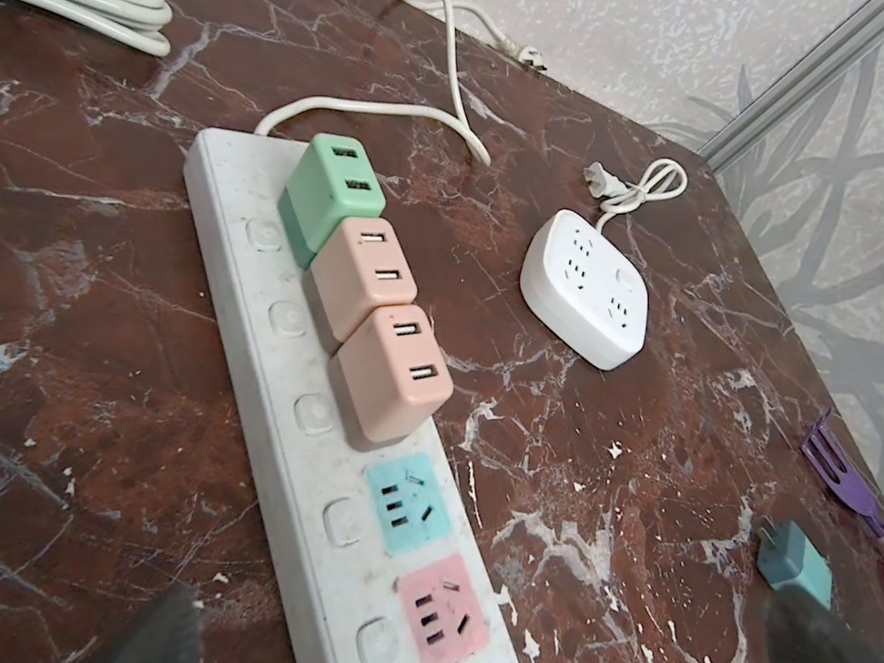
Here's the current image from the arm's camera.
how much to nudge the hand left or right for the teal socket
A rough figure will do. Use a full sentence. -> The sideways correction needed to align the end effector with the teal socket is 28 millimeters to the left.
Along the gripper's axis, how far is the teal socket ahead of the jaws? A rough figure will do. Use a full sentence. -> Along where the gripper points, the separation between its tips and the teal socket is 131 millimeters.
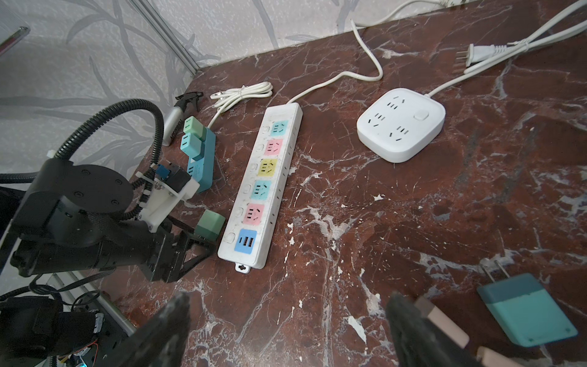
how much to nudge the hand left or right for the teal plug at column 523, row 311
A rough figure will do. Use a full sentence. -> The sideways correction needed to align the end effector with the teal plug at column 523, row 311 is 208 millimeters to the right.
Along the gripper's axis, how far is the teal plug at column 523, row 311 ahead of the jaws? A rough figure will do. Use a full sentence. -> Along where the gripper points, the separation between its tips and the teal plug at column 523, row 311 is 50 millimeters.
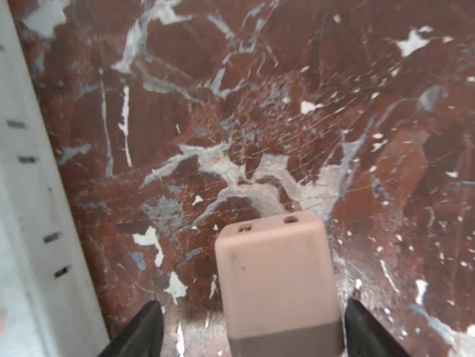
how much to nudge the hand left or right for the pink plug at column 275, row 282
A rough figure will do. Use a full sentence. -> The sideways correction needed to align the end effector with the pink plug at column 275, row 282 is 8 millimeters to the right.
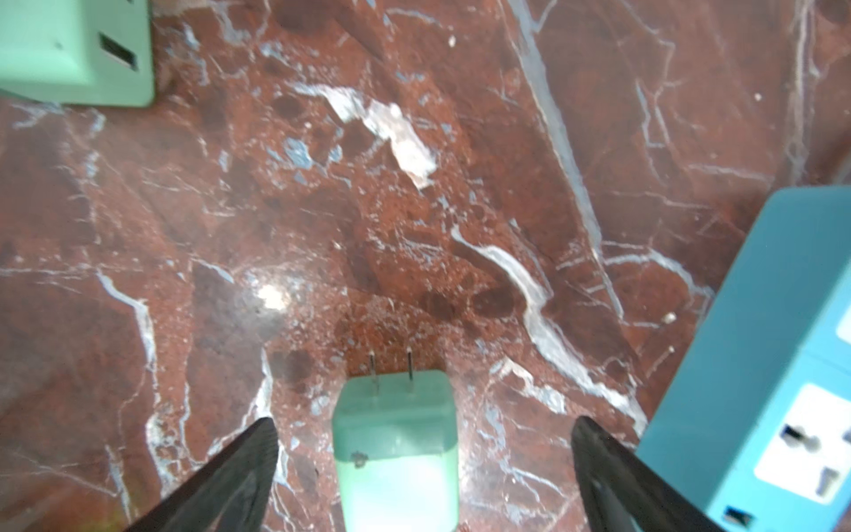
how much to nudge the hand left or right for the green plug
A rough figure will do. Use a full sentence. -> The sideways correction needed to align the end effector with the green plug is 8 millimeters to the left.
